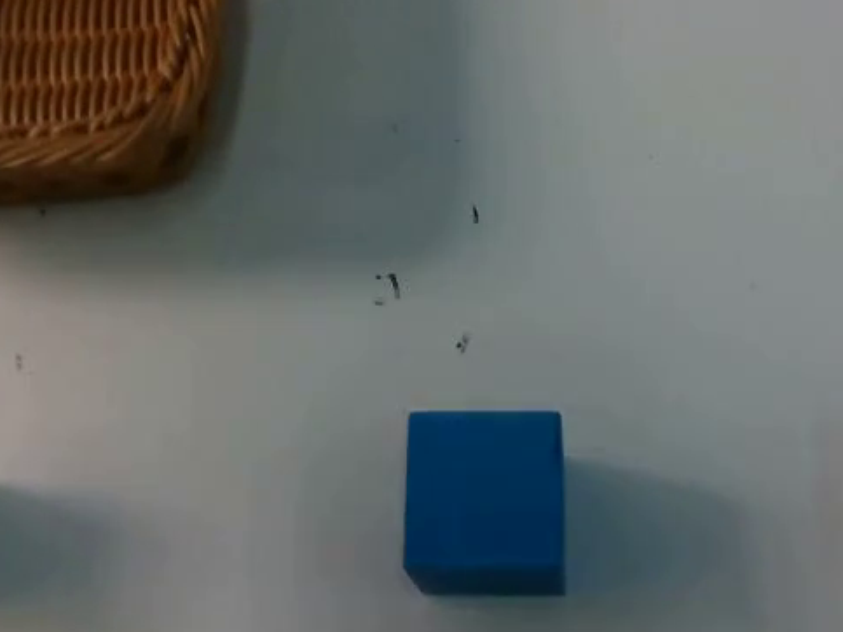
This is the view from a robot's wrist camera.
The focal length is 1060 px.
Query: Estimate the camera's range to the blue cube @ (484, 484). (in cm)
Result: 32.5cm
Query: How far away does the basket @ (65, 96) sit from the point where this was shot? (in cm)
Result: 44.0cm
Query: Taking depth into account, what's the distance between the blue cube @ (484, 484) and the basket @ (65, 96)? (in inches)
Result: 10.2in
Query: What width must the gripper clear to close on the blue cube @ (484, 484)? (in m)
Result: 0.048m
